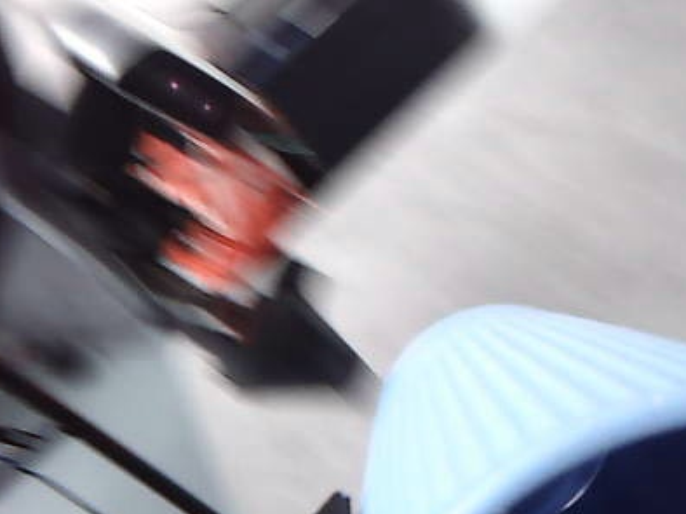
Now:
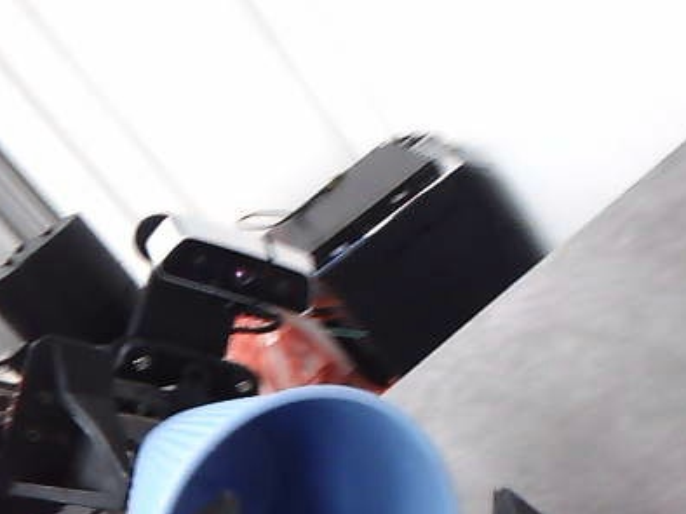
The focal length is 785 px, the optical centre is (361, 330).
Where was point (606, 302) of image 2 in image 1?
[580, 98]
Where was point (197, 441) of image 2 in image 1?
moved
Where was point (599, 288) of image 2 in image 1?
[572, 82]
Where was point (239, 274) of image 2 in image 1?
moved
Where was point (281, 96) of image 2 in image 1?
out of view
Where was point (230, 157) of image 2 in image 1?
out of view
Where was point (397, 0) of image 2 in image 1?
out of view
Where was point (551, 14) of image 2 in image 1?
out of view
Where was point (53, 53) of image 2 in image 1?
out of view
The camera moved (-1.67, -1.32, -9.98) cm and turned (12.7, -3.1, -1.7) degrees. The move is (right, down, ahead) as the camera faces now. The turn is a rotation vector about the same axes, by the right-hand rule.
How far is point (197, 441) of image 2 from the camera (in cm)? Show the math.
Match in image 1: it moved, so can't triangulate
Depth by eye ≈ 14.2 cm
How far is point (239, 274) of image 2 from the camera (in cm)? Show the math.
Match in image 1: it moved, so can't triangulate
Depth by eye ≈ 35.0 cm
